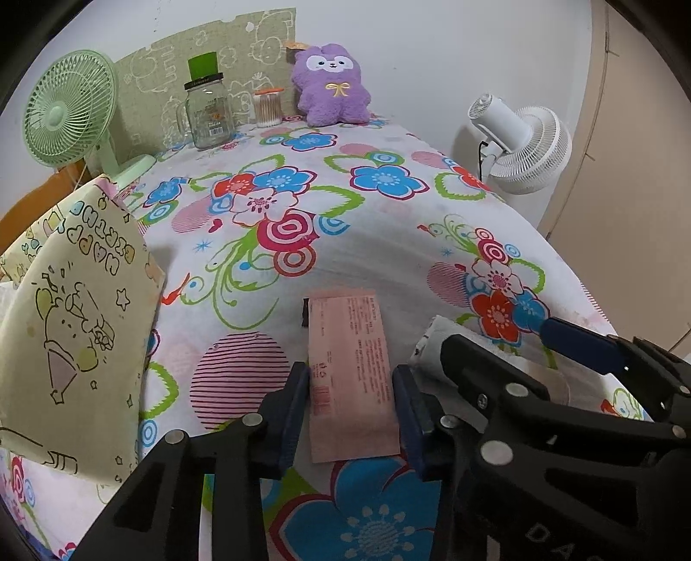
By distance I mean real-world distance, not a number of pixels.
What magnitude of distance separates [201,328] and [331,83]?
0.462 m

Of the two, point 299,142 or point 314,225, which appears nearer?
point 314,225

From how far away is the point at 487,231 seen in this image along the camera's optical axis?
0.202 meters

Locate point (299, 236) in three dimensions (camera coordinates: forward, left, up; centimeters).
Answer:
(19.5, 3.7, 4.9)

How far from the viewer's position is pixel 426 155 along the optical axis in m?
0.310

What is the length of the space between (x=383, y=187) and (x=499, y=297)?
154 mm

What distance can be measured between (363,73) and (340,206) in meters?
0.494

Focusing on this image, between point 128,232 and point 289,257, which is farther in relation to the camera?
point 289,257

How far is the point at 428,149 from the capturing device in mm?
331

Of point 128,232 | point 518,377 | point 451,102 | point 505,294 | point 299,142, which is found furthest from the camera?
point 451,102

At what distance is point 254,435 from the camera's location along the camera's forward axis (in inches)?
2.78

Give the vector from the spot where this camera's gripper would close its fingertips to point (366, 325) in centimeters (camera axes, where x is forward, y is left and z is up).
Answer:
(0.5, -1.0, 2.2)

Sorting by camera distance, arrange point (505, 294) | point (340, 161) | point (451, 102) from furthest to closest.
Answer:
point (451, 102) → point (340, 161) → point (505, 294)

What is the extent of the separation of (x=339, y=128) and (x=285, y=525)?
0.502 m

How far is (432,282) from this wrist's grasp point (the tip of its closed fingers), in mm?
80

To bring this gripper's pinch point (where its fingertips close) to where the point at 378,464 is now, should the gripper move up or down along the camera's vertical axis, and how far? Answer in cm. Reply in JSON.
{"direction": "down", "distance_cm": 3.7}

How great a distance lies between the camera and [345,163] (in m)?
0.281

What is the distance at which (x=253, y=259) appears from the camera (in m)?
0.180

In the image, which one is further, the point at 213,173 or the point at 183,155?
the point at 183,155

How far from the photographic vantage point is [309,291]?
16.1cm

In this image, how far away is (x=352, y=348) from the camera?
0.127 meters

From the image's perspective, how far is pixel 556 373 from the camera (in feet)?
0.358

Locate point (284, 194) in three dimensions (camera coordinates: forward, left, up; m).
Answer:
(0.237, 0.062, 0.103)

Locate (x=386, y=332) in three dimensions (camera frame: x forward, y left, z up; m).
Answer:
(0.143, -0.021, -0.017)

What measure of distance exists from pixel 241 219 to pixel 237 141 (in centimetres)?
28.0

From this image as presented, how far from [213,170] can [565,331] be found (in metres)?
0.406

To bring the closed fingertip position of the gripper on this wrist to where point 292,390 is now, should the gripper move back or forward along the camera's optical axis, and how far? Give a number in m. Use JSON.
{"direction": "back", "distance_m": 0.035}
